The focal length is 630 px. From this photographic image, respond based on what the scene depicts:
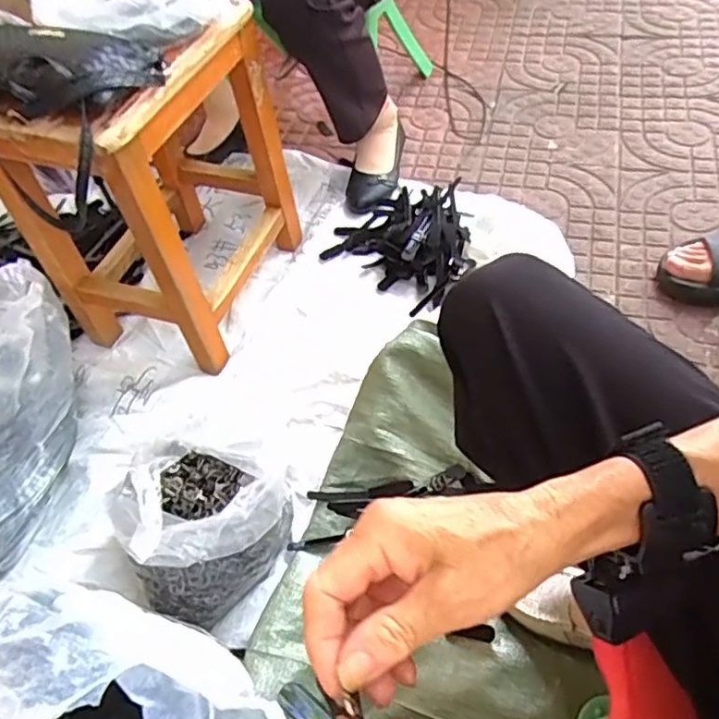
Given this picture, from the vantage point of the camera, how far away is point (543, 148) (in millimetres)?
1187

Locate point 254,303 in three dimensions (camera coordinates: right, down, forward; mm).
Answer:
(-165, -87, 994)

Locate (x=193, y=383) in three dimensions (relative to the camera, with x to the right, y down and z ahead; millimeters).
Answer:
(-238, 35, 903)

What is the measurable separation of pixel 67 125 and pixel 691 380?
62.7cm

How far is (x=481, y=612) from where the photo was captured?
0.243 m

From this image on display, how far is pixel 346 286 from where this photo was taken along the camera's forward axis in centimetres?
99.0

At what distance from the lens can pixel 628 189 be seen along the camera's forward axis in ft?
3.578

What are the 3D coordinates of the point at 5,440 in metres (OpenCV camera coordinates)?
(-0.409, 0.094, 0.727)

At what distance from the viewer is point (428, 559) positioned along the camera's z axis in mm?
250

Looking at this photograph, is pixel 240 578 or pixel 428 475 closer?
pixel 240 578

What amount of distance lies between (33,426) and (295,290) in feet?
1.369

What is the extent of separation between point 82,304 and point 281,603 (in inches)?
20.36

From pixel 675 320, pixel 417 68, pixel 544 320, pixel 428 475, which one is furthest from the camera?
pixel 417 68

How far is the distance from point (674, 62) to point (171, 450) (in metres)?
1.247

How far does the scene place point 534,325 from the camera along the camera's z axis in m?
0.409

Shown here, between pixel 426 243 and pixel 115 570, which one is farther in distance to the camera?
pixel 426 243

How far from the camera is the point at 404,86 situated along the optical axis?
4.486 feet

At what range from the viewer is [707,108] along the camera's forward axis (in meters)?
1.189

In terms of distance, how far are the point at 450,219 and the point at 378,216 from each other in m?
0.120

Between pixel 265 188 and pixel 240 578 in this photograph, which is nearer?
pixel 240 578

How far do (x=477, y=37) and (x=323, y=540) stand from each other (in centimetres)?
123.4

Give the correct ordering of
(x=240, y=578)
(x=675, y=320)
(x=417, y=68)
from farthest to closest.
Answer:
1. (x=417, y=68)
2. (x=675, y=320)
3. (x=240, y=578)

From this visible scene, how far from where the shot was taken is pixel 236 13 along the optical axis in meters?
0.772
